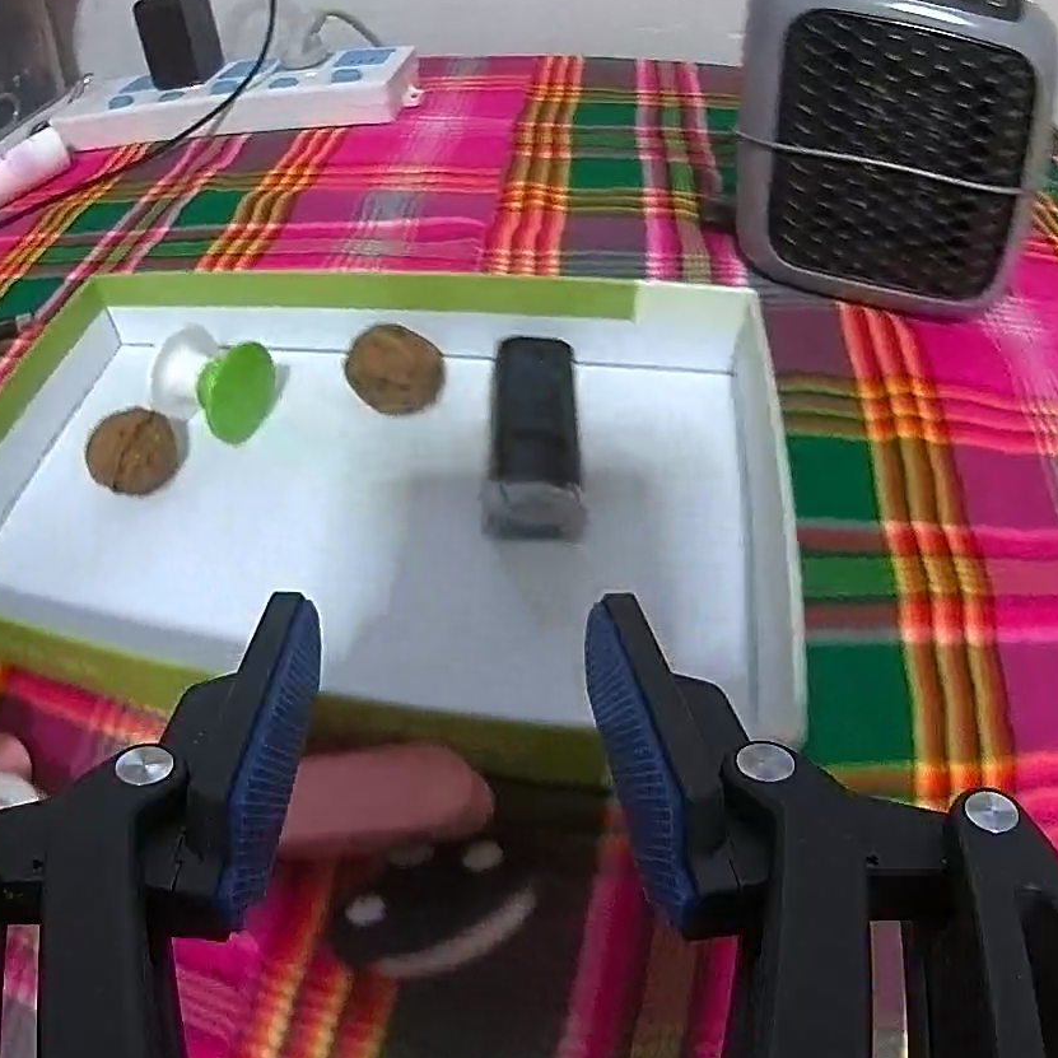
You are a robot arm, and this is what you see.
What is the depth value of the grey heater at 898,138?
218 mm.
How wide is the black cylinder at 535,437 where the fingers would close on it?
24 mm.
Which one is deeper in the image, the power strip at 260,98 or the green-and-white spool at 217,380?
The power strip.
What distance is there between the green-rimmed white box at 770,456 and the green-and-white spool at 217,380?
161 mm.
